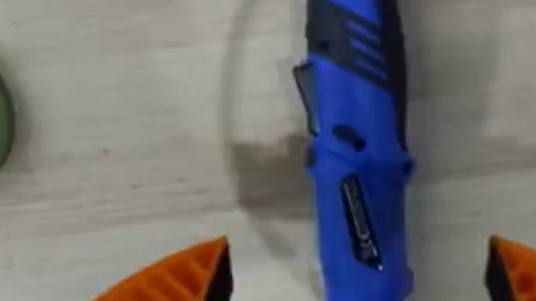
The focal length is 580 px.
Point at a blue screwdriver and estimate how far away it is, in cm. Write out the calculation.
Pixel: (351, 70)
Opposite edges: (308, 164), (410, 156)
Size in pixels = sqrt((410 - 308)**2 + (164 - 156)**2) = 102 px
Real size ~ 5.1 cm
Distance from the camera = focal length * real size / size in pixels = 580 * 5.1 / 102 = 29.0 cm
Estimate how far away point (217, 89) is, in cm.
30.9
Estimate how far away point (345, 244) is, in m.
0.292
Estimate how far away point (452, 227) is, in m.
0.334
